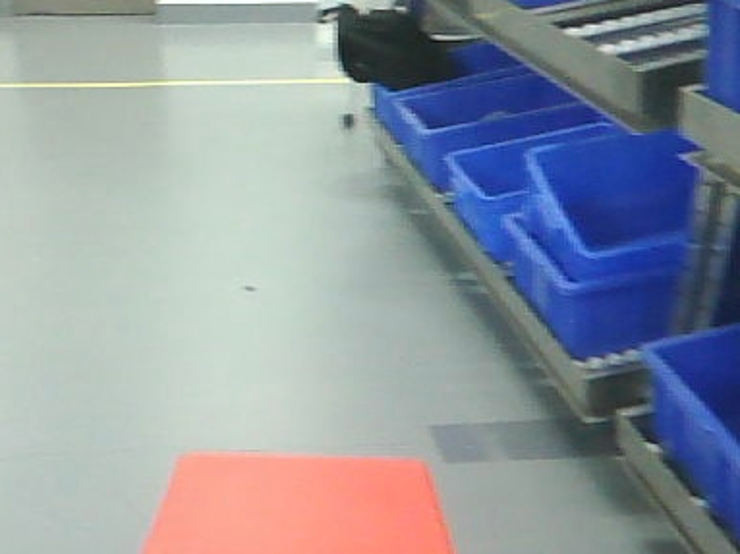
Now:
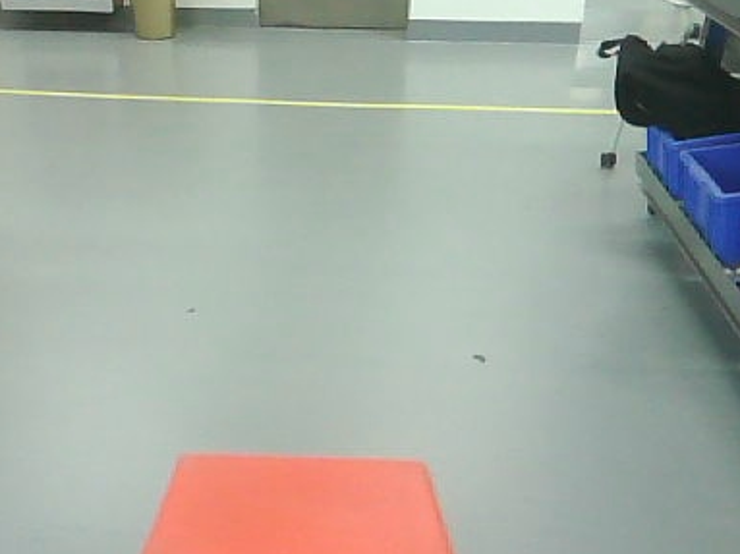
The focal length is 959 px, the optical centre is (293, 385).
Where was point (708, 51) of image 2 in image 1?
[410, 16]
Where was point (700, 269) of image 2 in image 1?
[425, 202]
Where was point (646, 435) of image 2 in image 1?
[389, 334]
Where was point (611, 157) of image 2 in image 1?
[350, 117]
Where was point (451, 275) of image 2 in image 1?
[218, 225]
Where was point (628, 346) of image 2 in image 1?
[372, 268]
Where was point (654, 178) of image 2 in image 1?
[382, 129]
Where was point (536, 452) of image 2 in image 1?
[301, 357]
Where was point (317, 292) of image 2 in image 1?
[99, 249]
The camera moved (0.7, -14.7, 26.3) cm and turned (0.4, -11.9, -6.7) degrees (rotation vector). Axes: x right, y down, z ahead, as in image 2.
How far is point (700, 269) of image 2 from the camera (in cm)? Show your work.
Match in image 1: (425, 202)
Lens distortion: small
Corrected for the turn = (425, 202) rotated by (-0.4, 11.9, 6.7) degrees = (658, 229)
Shift in x = 658 - 700 = -42 px
Pixels from centre = 658 - 293 = 365 px
Depth = (focal length * move right - pixels from centre * move ahead) / shift = (959 * 0.7 - 365 * 26.3) / (-42) = (671.3 - 9599.5) / (-42) = -8928.2 / (-42) = 212.6 cm
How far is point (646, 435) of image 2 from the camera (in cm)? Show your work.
Match in image 1: (389, 334)
Lens distortion: small
Corrected for the turn = (389, 334) rotated by (-0.4, 11.9, 6.7) degrees = (602, 363)
Shift in y = 363 - 435 = -72 px
Pixels from centre = 363 - 385 = -22 px
Depth = (focal length * move down - pixels from centre * move ahead) / shift = (959 * (-14.7) - (-22) * 26.3) / (-72) = (-14097.3 - (-578.6)) / (-72) = -13518.7 / (-72) = 187.8 cm
